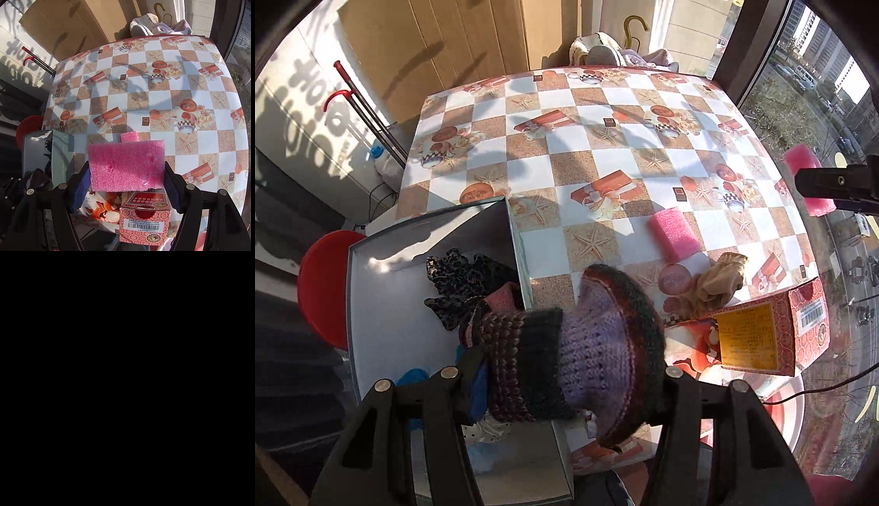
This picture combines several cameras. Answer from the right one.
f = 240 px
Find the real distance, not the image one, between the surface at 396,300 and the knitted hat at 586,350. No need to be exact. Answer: Just about 0.31 m.
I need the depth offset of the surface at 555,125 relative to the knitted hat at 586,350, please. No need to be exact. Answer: by 0.28 m
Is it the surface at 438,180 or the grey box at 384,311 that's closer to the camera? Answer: The grey box at 384,311 sits closer.
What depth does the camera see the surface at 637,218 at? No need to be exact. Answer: Somewhere near 0.31 m.
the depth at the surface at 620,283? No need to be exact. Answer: Somewhere near 0.09 m.
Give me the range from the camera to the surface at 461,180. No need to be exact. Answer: Close to 0.33 m.
